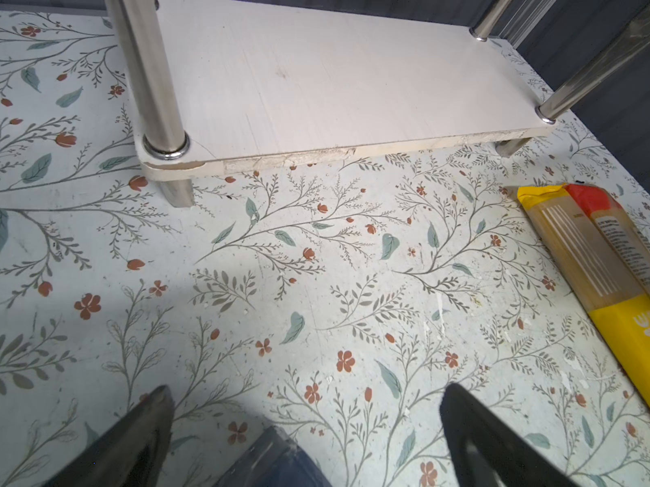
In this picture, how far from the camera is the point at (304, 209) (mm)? about 280 millimeters
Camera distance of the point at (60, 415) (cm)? about 15.8 centimeters
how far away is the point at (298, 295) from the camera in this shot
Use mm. about 239 millimeters
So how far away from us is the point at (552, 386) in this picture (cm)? about 28.3 centimeters
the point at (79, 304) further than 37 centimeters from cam no
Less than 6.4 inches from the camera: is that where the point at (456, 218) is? no
